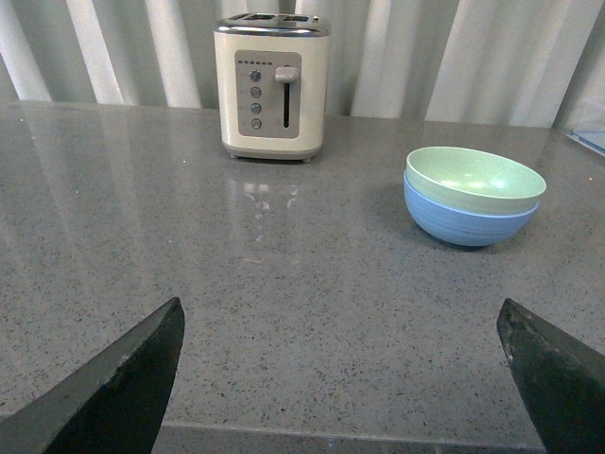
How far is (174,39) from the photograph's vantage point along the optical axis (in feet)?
2.376

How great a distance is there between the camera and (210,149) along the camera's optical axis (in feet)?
1.997

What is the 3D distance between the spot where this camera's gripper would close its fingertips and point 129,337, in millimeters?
51

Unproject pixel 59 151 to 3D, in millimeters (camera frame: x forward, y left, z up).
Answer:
(584, 380, 126)

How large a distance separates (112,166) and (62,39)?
419 millimetres

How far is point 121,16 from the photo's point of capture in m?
0.729

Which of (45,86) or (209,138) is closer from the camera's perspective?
(209,138)

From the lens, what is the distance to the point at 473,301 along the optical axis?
1.050 ft

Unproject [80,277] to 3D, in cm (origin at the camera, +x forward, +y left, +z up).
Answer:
(33.0, 19.5, -3.9)

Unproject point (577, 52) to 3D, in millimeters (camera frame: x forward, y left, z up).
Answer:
(707, -520, 340)

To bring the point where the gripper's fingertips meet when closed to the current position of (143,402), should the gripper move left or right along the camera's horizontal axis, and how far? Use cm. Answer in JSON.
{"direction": "left", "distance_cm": 4.2}

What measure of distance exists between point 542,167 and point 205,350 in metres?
0.598

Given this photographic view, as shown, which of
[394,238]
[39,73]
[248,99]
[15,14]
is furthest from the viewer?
[39,73]

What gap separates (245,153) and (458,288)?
0.343m

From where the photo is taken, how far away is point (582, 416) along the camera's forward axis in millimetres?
74

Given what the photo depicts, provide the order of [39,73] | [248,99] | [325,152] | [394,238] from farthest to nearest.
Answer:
1. [39,73]
2. [325,152]
3. [248,99]
4. [394,238]

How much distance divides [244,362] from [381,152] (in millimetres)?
466

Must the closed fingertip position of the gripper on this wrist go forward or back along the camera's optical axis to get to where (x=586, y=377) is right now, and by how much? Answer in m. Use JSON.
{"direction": "back", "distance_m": 0.029}

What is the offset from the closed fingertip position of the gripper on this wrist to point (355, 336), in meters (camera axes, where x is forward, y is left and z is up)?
(0.181, -0.031, -0.056)

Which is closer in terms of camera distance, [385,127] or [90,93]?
[385,127]

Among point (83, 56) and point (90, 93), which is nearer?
point (83, 56)

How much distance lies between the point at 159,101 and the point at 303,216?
56.3 cm

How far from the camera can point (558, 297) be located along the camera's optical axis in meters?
0.329

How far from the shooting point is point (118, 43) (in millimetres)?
745

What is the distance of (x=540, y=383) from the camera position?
0.085 meters

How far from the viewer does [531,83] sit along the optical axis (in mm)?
742

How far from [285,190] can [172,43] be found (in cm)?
45.4
